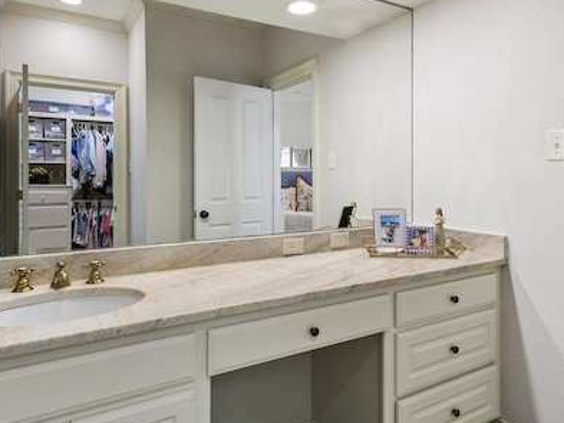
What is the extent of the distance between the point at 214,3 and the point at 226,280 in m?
1.19

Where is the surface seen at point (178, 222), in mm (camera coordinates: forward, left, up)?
(1777, 413, -45)

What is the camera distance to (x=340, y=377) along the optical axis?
180 centimetres

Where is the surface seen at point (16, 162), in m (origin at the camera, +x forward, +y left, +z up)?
(1.53, 0.90, 0.17)

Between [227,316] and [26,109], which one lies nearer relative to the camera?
[227,316]

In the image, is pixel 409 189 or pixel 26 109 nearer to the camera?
pixel 26 109

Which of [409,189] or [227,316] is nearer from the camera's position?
[227,316]

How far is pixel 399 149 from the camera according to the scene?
2.26m

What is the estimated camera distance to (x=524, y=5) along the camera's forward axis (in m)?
1.64

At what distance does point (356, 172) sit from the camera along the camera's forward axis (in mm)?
2278

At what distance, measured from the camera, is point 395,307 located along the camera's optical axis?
154 cm

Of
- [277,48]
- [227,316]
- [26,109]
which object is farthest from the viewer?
[277,48]

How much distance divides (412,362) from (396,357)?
8cm

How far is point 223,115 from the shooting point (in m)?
1.88

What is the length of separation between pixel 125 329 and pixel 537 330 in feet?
5.08

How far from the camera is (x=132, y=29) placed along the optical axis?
1699 millimetres

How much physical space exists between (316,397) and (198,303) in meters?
1.03

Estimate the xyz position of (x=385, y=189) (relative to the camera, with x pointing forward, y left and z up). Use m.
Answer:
(2.28, -0.57, 0.12)

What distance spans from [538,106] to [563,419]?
122cm

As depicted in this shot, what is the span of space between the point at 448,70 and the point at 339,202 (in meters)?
0.85

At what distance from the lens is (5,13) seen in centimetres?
152

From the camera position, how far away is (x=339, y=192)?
224 centimetres

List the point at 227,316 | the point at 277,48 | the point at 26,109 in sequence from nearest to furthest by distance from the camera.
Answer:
the point at 227,316 < the point at 26,109 < the point at 277,48
